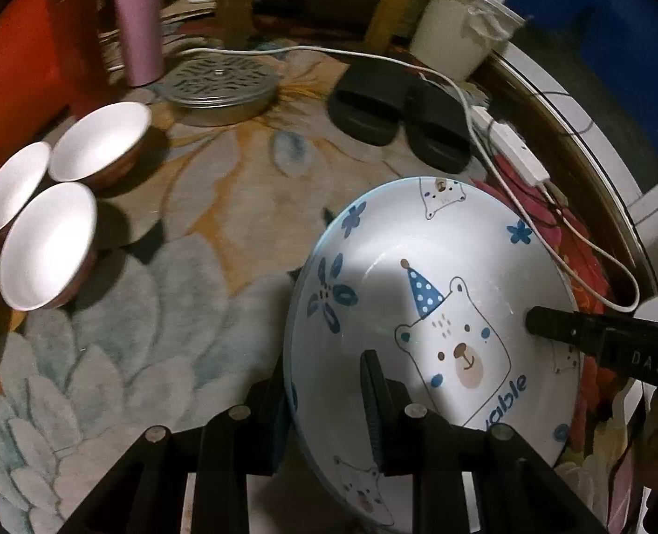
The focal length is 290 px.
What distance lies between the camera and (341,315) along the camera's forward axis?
0.130m

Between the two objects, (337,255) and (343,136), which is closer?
(337,255)

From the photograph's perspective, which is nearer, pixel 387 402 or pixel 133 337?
pixel 387 402

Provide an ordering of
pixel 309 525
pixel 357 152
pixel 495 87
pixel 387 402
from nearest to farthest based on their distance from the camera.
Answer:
pixel 387 402 → pixel 309 525 → pixel 357 152 → pixel 495 87

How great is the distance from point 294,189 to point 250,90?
13.2 cm

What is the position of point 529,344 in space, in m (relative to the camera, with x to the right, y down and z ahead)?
(0.135, 0.050, 0.152)

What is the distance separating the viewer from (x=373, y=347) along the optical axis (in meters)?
0.133

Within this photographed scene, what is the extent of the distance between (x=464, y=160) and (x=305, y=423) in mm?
361

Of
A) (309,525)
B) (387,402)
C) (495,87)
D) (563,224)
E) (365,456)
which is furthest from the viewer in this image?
(495,87)

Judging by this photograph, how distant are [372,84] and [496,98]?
0.281 m

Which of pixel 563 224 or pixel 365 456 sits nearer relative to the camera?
pixel 365 456

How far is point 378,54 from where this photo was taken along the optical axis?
457 millimetres

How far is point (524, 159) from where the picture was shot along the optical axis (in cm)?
38.9

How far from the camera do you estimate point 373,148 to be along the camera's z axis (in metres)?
0.317

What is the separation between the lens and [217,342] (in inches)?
7.39

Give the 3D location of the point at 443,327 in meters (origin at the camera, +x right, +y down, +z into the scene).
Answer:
(0.064, 0.033, 0.149)

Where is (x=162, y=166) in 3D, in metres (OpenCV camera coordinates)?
(-0.165, -0.102, 0.239)

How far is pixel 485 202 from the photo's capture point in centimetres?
15.3

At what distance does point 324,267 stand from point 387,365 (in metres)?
0.059

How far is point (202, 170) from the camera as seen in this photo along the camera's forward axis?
24.7 cm

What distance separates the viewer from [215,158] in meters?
0.256

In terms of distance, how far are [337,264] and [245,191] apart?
157mm

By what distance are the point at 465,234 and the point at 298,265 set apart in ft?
0.423
